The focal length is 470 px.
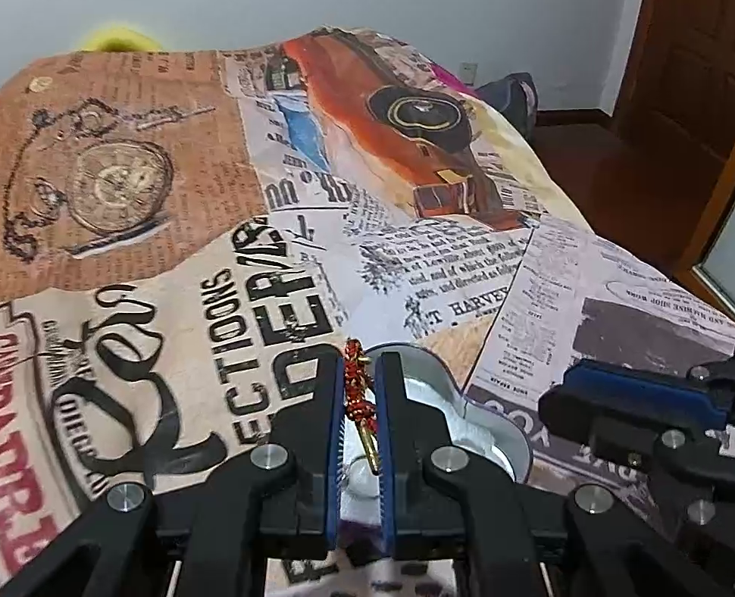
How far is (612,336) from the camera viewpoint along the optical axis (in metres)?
0.275

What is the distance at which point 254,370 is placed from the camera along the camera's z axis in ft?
0.795

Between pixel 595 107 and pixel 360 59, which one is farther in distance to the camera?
pixel 595 107

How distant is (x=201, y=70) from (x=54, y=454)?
634mm

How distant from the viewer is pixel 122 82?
1.664ft

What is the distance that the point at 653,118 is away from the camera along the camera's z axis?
165.4 centimetres

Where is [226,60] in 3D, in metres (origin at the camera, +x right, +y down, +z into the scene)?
(-0.240, -0.400, 0.689)

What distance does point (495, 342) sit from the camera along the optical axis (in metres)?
0.275

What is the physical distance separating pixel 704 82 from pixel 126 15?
206.6 cm

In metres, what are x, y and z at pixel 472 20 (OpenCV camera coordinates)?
(0.384, -0.987, 1.427)

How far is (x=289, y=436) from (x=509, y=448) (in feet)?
0.452

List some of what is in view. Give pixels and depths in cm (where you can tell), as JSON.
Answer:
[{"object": "red-and-gold bracelet", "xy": [358, 398]}, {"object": "bed", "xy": [133, 186], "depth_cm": 45.6}]

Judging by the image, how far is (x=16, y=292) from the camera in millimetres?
354

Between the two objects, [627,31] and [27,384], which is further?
[627,31]

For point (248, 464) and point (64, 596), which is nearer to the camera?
point (64, 596)

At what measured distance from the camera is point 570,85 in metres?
1.812

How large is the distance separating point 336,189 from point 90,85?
36.9cm

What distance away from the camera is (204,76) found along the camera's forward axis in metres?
0.636
